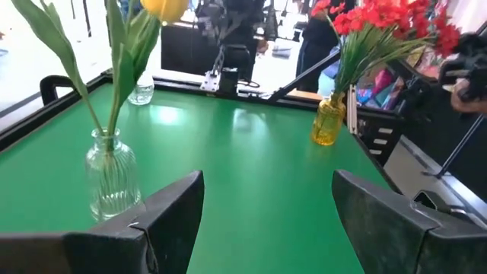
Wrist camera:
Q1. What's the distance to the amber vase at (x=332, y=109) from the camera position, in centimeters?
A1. 58.3cm.

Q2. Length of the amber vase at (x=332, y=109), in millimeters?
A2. 130mm.

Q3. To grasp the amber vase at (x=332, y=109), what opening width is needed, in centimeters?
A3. 6.3cm.

